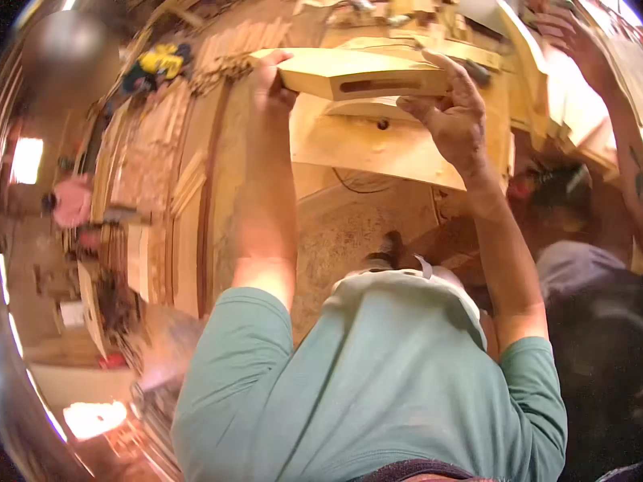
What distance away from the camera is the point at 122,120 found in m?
1.88

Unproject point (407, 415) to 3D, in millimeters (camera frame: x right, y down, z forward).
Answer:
(72, 150, 164)

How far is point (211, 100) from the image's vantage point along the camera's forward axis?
1866 millimetres

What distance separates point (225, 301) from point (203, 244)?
1.75m

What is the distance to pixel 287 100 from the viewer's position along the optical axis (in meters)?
0.32

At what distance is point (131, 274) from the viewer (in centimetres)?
200.8

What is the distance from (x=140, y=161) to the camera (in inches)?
64.78

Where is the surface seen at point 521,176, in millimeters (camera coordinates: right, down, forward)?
(869, -288, 786)

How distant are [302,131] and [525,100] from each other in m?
0.66

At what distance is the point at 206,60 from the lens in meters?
1.75

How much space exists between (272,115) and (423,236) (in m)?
1.21

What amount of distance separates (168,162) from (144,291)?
121.9cm

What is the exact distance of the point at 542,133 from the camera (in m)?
0.40

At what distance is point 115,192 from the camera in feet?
5.10

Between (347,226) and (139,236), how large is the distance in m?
1.94

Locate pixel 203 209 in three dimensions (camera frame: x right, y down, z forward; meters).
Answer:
(-0.956, -0.257, 1.839)

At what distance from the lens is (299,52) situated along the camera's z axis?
0.30 meters
